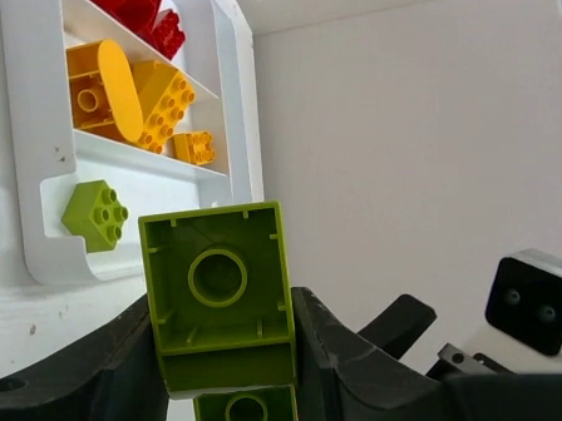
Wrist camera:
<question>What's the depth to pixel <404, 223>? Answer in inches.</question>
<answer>32.2 in</answer>
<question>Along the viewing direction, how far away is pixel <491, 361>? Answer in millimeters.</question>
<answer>250 mm</answer>
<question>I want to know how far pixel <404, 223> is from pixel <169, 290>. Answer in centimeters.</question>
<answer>73.2 cm</answer>
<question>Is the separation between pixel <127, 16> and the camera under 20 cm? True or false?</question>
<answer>false</answer>
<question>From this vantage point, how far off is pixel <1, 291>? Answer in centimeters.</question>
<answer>23.1 cm</answer>
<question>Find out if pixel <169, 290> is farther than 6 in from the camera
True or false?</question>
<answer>false</answer>
